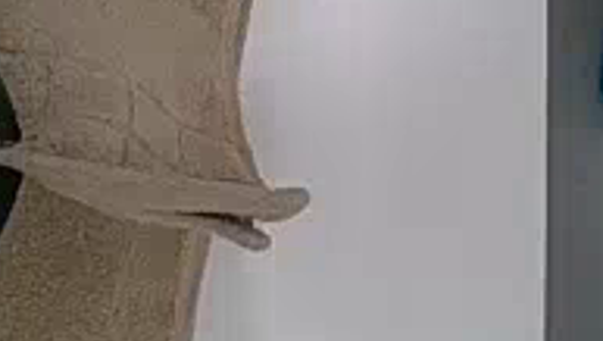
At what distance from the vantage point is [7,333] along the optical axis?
25.2 cm

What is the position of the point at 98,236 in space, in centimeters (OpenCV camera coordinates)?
(-8.4, 2.7, 27.5)

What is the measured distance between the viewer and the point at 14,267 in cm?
25.5

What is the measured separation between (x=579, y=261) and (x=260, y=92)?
1677 mm

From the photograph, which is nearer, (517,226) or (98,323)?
(98,323)

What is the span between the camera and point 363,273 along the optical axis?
0.364 m

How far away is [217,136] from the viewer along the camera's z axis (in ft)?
1.005

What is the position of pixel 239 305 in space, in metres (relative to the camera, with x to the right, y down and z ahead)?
(-0.030, 0.063, 0.320)

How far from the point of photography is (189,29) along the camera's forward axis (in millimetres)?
310

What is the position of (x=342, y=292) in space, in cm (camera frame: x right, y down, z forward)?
(2.0, 6.3, 35.5)

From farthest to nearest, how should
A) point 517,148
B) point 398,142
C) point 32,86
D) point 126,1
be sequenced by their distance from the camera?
point 517,148 → point 398,142 → point 126,1 → point 32,86

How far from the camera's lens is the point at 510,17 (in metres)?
0.458

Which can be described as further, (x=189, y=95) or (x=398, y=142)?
(x=398, y=142)

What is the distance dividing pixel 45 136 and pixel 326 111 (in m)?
0.158

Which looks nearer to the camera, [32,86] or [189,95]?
[32,86]

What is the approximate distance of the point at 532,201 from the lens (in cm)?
44.4

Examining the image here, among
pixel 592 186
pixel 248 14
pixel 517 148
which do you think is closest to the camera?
pixel 248 14

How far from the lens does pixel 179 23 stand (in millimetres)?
308

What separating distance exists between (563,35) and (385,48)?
1695mm

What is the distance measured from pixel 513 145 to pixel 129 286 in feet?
0.881

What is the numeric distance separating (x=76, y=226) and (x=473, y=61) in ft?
0.892

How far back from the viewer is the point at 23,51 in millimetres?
259

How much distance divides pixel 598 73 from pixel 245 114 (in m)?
1.891
